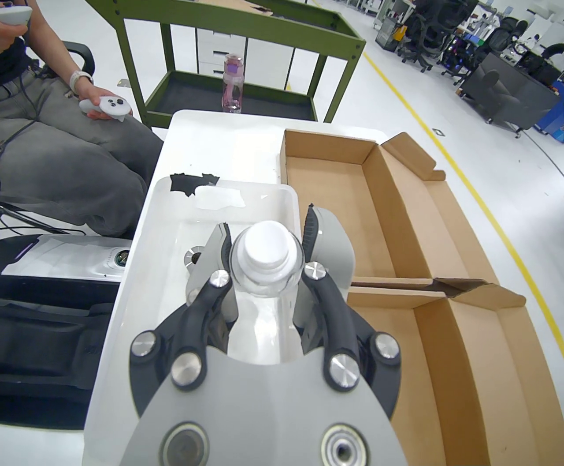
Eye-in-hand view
how far away is the spot at pixel column 107, row 364 from the camera in this shot
Options: 11.0 inches | 17.6 inches | 4.3 inches | 6.9 inches
Answer:
6.9 inches
Straight-line distance, the spot at pixel column 291, row 158 to the spot at pixel column 107, row 364?
Options: 18.0 inches | 9.3 inches | 34.9 inches
Answer:
18.0 inches
Could you work out the distance between the spot at pixel column 183, row 264 and the spot at pixel column 202, row 43?
Options: 48.8 inches | 75.3 inches
Answer:
75.3 inches
Give an estimate of the distance between the spot at pixel column 180, row 272 and the spot at pixel column 381, row 238.
Options: 14.4 inches | 29.6 inches | 7.0 inches | 61.1 inches
Answer:
14.4 inches
What's the depth to the spot at pixel column 180, row 272?
Options: 23.7 inches | 12.7 inches
Answer:
12.7 inches
How far away does the spot at pixel column 183, row 264 sit from the point where this was shot?
Options: 6.1 inches | 2.8 inches | 13.0 inches | 1.3 inches
Answer:
13.0 inches
If you measured from the camera, would the spot at pixel column 388, row 270 or the spot at pixel column 202, row 43 be closer?
Options: the spot at pixel column 388, row 270 | the spot at pixel column 202, row 43
Answer:
the spot at pixel column 388, row 270
Tell me which of the spot at pixel column 291, row 158 and the spot at pixel column 381, row 238 is more distant from the lens.
Options: the spot at pixel column 381, row 238 | the spot at pixel column 291, row 158
Answer:
the spot at pixel column 291, row 158
